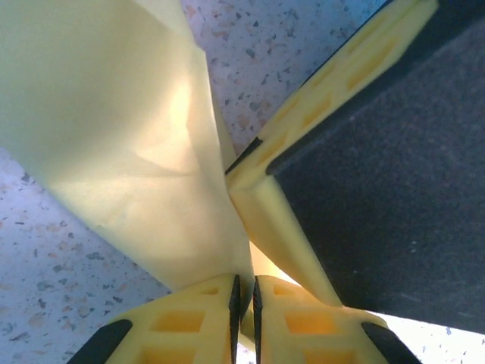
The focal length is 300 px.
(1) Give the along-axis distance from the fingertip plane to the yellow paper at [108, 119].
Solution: The yellow paper at [108, 119] is 1.3 cm ahead.
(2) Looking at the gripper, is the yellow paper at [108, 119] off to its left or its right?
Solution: Left, no doubt.
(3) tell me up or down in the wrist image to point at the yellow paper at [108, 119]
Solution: Direction: up.
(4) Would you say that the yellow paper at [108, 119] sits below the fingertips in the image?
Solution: No.
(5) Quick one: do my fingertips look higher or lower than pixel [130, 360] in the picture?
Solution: In the picture, the fingertips appear higher than pixel [130, 360].
